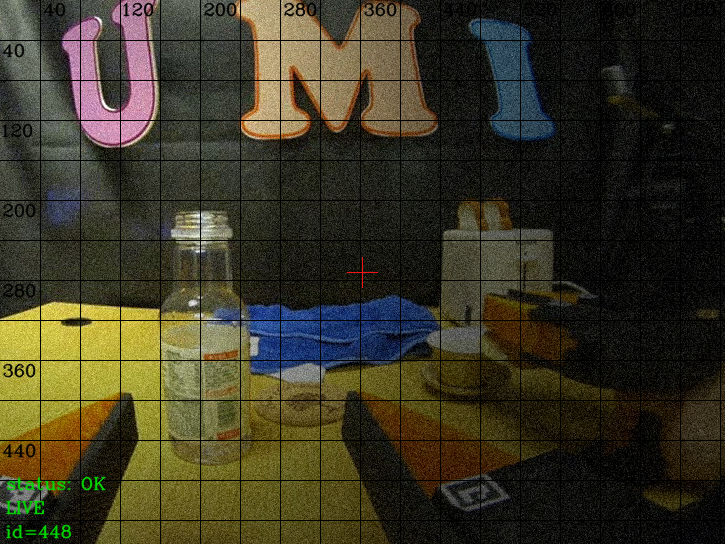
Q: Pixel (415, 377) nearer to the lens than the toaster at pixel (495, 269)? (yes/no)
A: Yes.
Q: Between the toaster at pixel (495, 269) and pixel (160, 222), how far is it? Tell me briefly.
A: Roughly 53.6 cm in a straight line.
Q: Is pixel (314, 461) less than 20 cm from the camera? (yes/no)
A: No.
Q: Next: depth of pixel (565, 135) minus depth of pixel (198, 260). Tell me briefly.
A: Roughly 48.7 cm.
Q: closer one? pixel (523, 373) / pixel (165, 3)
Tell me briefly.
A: pixel (523, 373)
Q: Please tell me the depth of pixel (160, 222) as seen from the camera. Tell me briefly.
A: 60.3 cm or so.
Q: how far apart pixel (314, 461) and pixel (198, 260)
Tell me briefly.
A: Best guess: 18.3 cm.
